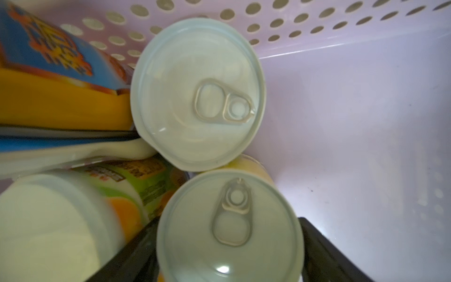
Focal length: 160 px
* **gripper line to the cloudy plastic lid located at (198, 97), vertical (wrist cam):** 7 cm up
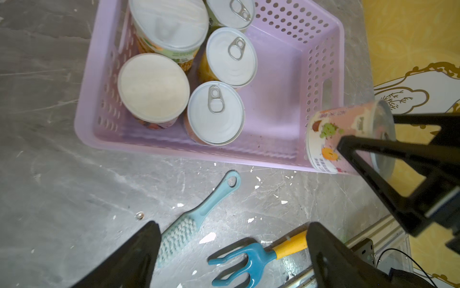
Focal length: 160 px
* **gripper line to the lilac basket located at (294, 33), vertical (wrist cam):** 12 cm up
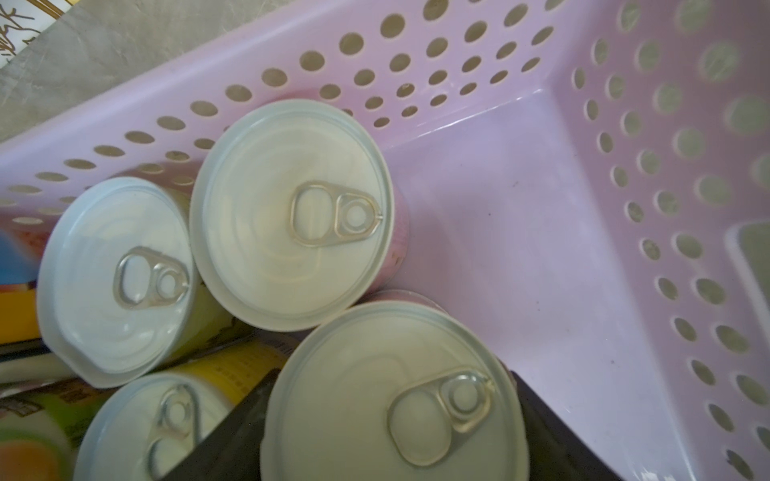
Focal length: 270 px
* **gripper line to the can located at (300, 216), vertical (wrist cam):** 5 cm up
